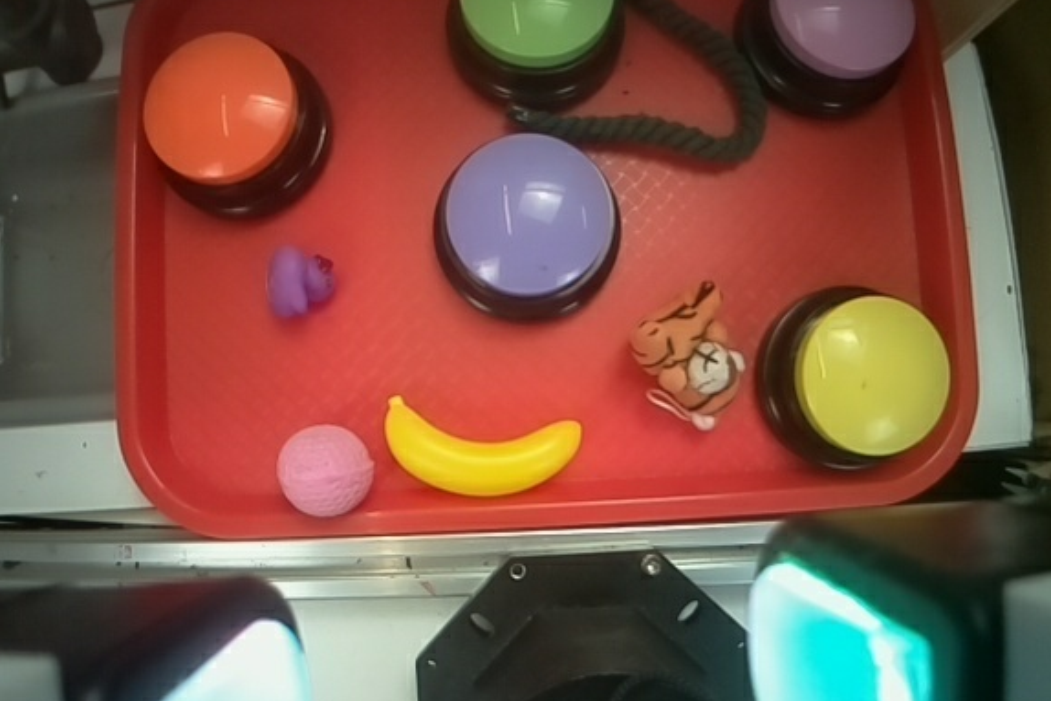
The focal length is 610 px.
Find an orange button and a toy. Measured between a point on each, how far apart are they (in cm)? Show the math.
Orange button: at (220, 101), depth ≈ 25.9 cm
Toy: at (680, 343), depth ≈ 26.6 cm
Difference across the image ≈ 23.1 cm
Depth difference = 26.6 − 25.9 = 0.7 cm
Total distance = √(difference across the image² + depth difference²) = √(23.1² + 0.7²) = 23.1 cm
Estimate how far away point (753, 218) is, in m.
0.295
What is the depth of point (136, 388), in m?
0.270
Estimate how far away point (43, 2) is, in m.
0.242
